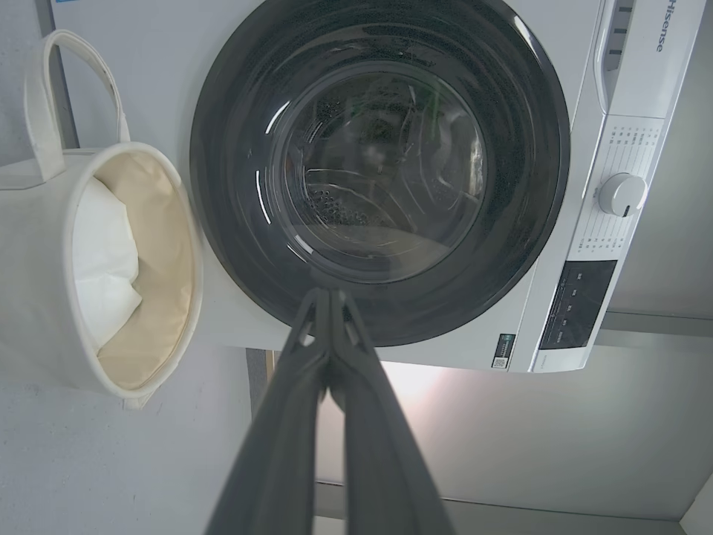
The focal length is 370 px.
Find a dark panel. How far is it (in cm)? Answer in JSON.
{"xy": [578, 304], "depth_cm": 51.8}
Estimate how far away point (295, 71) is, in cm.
44.9
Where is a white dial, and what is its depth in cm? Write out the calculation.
Pixel: (622, 195)
Edge pixels: (599, 188), (641, 200)
Size in the image = √((641 − 599)² + (200 − 188)²) = 44 px
Physical size ≈ 5.0 cm
Depth = focal length × physical size ÷ size in the image = 370 × 5.0 ÷ 44 = 42.0 cm
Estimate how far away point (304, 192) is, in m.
0.540
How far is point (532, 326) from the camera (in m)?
0.536
